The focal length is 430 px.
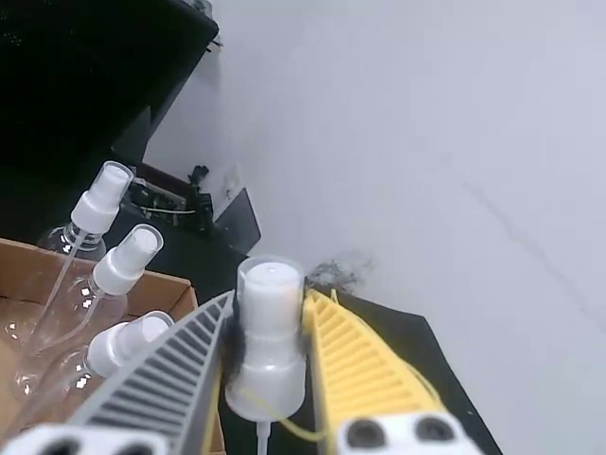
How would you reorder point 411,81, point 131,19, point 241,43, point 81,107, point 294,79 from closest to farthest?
point 131,19 < point 81,107 < point 411,81 < point 294,79 < point 241,43

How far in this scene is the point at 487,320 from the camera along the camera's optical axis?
0.735 m

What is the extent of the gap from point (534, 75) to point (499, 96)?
64 millimetres

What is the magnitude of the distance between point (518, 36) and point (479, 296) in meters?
0.477

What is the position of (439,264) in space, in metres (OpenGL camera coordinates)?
(0.281, -0.079, -0.821)

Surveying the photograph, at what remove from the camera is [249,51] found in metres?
1.536

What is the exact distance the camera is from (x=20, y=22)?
48.1 cm

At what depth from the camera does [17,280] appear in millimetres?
320

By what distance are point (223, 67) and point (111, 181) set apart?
152.3cm

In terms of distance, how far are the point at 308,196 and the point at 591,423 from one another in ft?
2.498

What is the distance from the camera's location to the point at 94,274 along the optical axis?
254 millimetres

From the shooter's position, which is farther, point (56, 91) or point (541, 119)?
point (541, 119)

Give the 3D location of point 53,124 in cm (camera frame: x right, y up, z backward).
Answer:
(-33.3, 13.8, -60.6)

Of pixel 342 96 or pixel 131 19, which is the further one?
pixel 342 96

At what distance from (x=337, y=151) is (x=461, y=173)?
14.12 inches

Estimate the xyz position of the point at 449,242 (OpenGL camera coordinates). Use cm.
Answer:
(29.7, -3.5, -81.7)

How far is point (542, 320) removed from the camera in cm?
67.2

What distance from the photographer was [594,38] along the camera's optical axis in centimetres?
69.0

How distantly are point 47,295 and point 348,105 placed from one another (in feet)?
2.995

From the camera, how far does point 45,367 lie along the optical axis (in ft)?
1.003

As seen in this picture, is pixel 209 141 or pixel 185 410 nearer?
pixel 185 410

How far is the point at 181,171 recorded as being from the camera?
5.737 ft

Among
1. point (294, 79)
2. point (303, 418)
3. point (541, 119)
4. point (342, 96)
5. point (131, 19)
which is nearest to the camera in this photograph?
point (303, 418)
